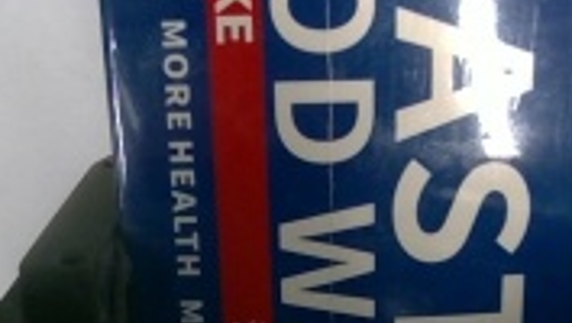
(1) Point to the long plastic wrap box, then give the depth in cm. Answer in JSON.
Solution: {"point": [360, 114], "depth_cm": 7.7}
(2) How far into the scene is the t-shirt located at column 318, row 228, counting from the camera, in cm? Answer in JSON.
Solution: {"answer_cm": null}
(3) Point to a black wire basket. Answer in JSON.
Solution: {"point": null}
